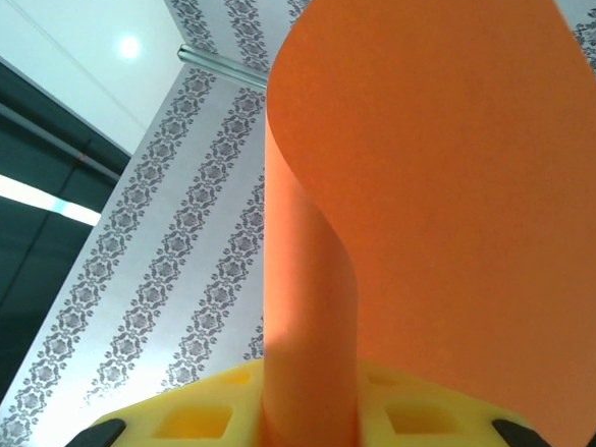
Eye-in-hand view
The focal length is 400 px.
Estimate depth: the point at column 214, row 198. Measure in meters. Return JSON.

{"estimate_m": 0.894}

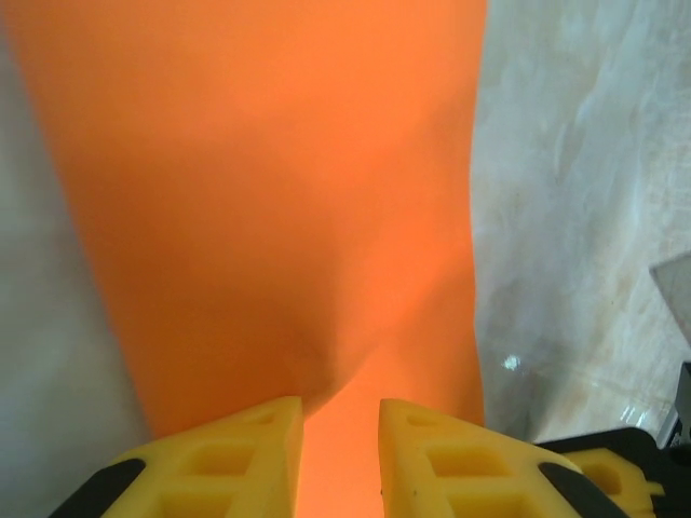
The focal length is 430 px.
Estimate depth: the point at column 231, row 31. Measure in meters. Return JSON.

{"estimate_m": 0.075}

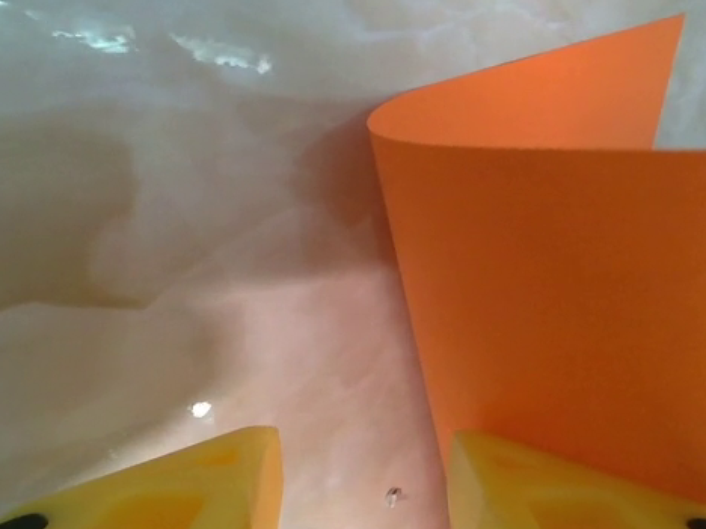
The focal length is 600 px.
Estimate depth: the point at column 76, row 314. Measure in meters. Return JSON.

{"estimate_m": 0.081}

